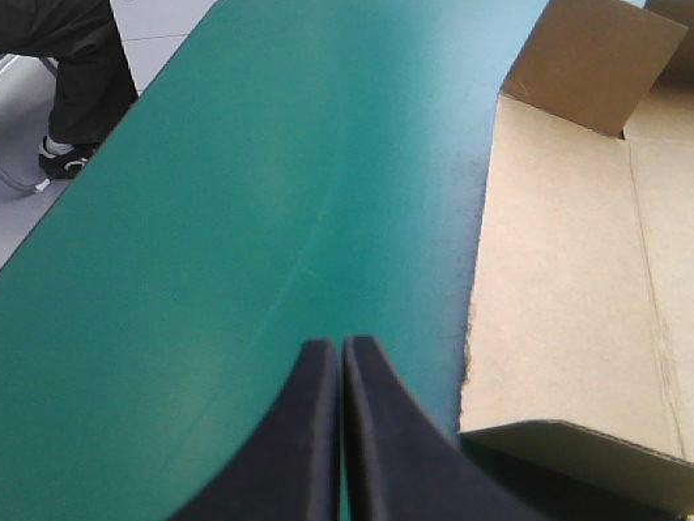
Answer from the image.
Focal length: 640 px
What's the range from the camera to point (571,68)?
44.8 cm
What is the distance between the camera and point (485,46)?
61.5 cm
Could you check if point (571,479) is closer to the camera than 48 cm? Write 1 for yes and 0 for no.
1
